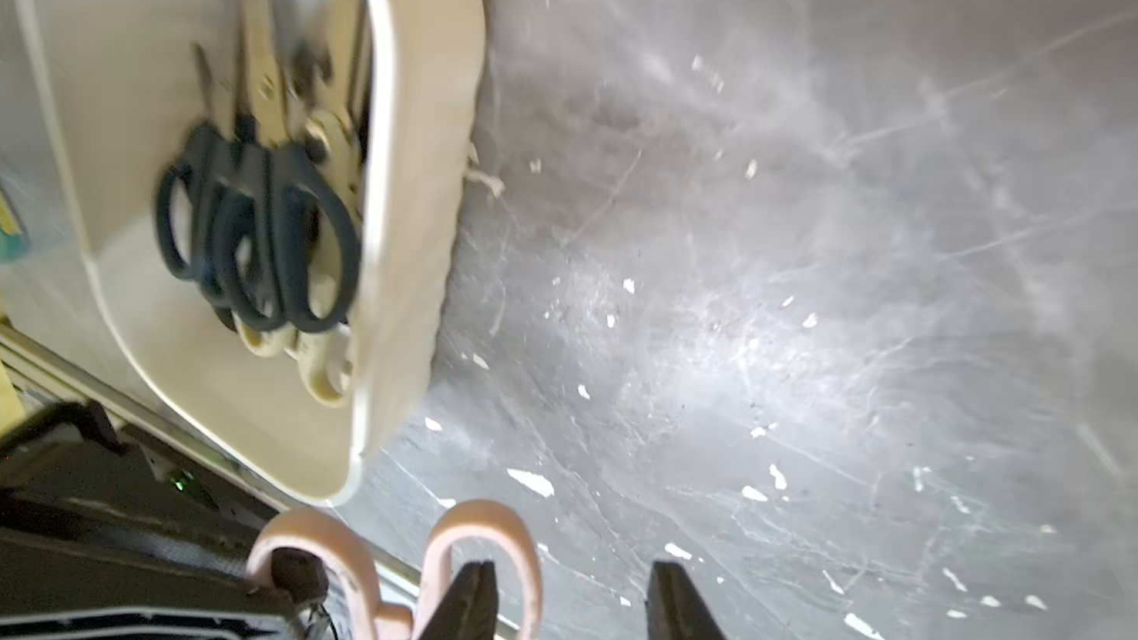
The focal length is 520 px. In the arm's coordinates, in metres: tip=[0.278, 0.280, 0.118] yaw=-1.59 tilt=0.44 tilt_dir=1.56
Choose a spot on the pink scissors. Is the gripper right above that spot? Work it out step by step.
Pink scissors: pixel (388, 621)
Where the gripper would land: (704, 299)
Offset right in the image ~ -0.040 m
Offset up in the image ~ -0.027 m
Image right, in the arm's axes = (cos(yaw), sin(yaw)) = (cos(-1.59), sin(-1.59)) = (-0.019, -1.000)
Image up, in the arm's axes = (-sin(yaw), cos(yaw)) = (1.000, -0.019)
Move = offset right * image right + offset up * image up = -0.040 * (-0.019, -1.000) + (-0.027) * (1.000, -0.019) = (-0.026, 0.041) m
Target = tip + move = (0.278, 0.280) + (-0.026, 0.041) = (0.252, 0.321) m
Distance to move = sqrt((-0.026)**2 + 0.041**2) = 0.049 m
Lined up (within 0.02 m)? 0.049 >= 0.02, so no
